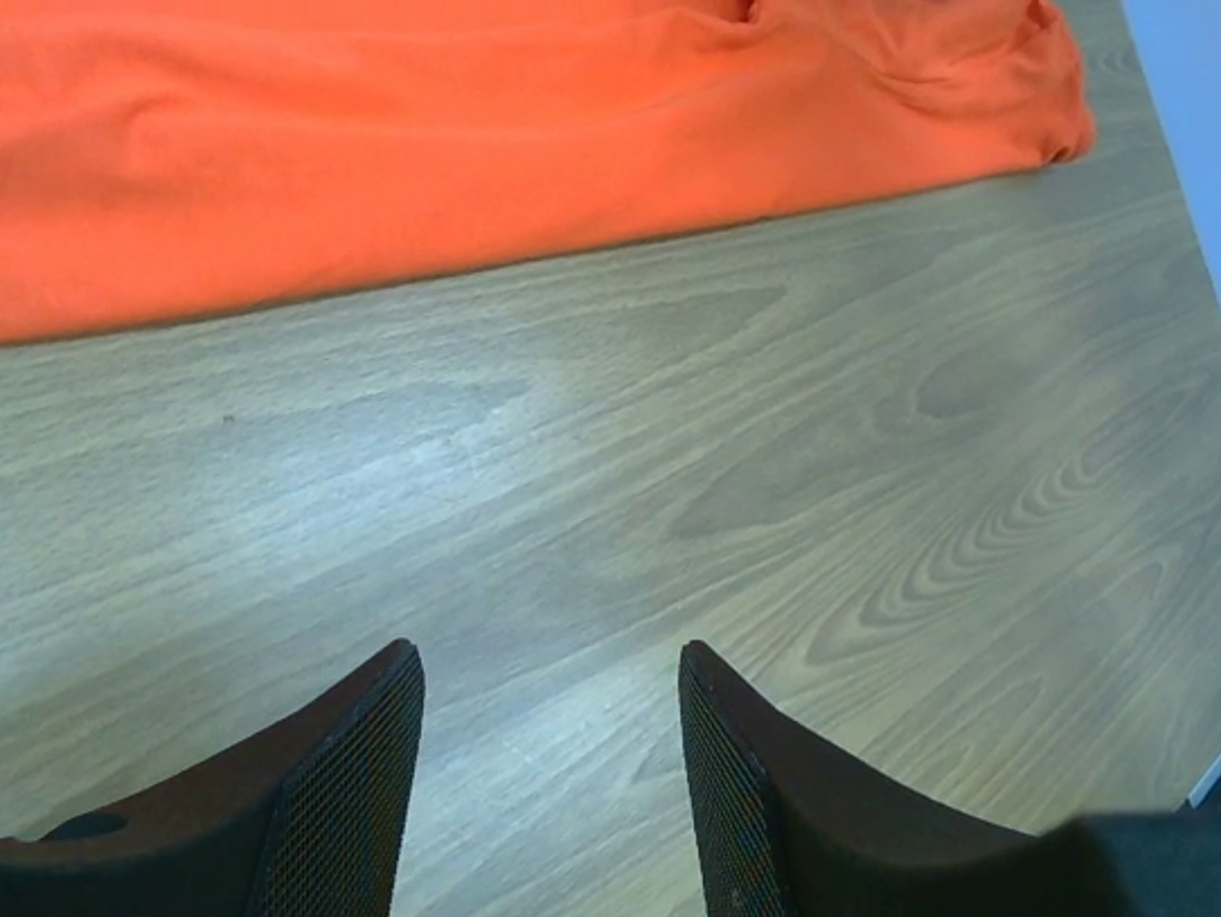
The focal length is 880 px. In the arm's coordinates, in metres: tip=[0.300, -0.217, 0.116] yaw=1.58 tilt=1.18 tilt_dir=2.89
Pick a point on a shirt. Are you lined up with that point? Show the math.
Shirt: at (420, 136)
Going straight down, the gripper lands at: (349, 685)
Error right in the image ≈ 0.009 m
Error up in the image ≈ 0.164 m
Image right, in the arm's axes = (cos(yaw), sin(yaw)) = (cos(1.58), sin(1.58)) = (-0.009, 1.000)
Image up, in the arm's axes = (-sin(yaw), cos(yaw)) = (-1.000, -0.009)
Move = error right × image right + error up × image up = 0.009 × (-0.009, 1.000) + 0.164 × (-1.000, -0.009) = (-0.164, 0.008) m
Goal = tip + move = (0.300, -0.217) + (-0.164, 0.008) = (0.136, -0.209) m
Length of the move = √((-0.164)² + 0.008²) = 0.164 m
Lined up (within 0.02 m)? 0.164 ≥ 0.02, so no
